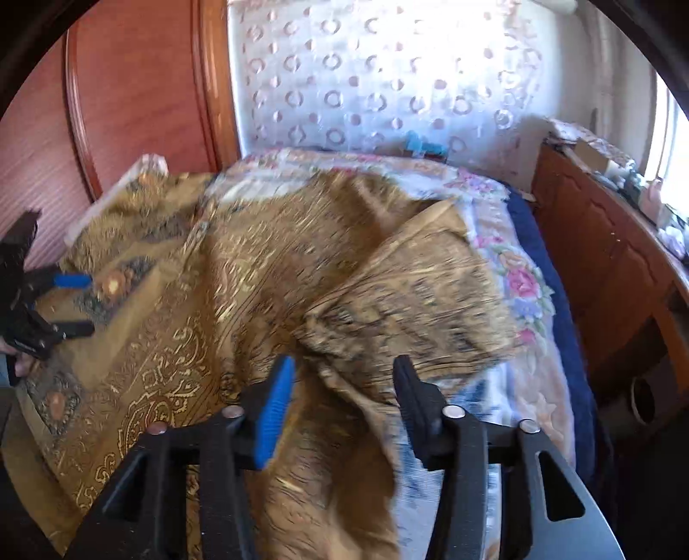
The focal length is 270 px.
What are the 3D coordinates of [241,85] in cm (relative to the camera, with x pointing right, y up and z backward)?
(-75.6, 157.3, -143.2)

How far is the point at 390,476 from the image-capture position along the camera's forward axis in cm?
11.6

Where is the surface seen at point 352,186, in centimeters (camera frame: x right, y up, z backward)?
(1.2, 13.1, -30.4)

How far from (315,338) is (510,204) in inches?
44.23

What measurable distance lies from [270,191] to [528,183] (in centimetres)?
190.8

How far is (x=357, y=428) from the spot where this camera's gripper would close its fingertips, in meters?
0.045

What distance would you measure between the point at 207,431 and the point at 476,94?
6.325 ft

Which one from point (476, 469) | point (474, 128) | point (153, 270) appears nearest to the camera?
point (476, 469)

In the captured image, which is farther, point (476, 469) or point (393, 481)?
point (393, 481)

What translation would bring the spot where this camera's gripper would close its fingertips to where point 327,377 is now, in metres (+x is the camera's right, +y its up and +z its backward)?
(-0.010, -0.014, -0.028)

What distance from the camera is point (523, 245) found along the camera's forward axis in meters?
0.708

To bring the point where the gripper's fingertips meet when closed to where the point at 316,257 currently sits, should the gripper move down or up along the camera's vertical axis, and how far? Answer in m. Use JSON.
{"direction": "up", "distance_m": 0.070}

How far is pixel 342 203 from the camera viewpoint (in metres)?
0.299

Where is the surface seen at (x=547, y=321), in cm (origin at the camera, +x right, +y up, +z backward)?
(47.9, -6.3, -48.9)

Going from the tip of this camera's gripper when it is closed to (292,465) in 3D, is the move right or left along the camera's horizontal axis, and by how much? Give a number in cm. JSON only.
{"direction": "left", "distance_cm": 2.8}

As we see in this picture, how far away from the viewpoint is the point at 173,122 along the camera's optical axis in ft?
2.541

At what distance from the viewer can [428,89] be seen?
1.275m

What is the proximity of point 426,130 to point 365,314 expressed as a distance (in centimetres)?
180.3

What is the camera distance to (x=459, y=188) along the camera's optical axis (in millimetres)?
971

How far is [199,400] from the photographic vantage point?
0.147m

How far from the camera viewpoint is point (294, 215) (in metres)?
0.294

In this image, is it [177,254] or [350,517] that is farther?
[177,254]

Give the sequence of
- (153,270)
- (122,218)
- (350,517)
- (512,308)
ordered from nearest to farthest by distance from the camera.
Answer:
(350,517) → (153,270) → (122,218) → (512,308)

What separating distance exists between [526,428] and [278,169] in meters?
1.246

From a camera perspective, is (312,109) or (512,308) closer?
(512,308)

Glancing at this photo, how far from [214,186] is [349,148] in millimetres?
1617

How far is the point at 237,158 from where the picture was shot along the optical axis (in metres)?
1.825
